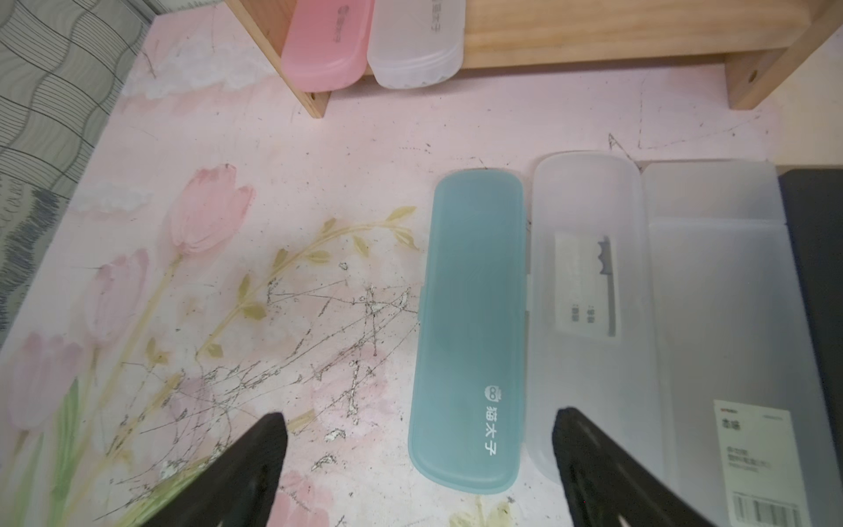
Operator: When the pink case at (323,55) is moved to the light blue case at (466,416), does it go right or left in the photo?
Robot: right
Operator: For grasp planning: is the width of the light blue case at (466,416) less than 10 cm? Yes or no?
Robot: Yes.
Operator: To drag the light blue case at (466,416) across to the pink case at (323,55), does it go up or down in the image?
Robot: up
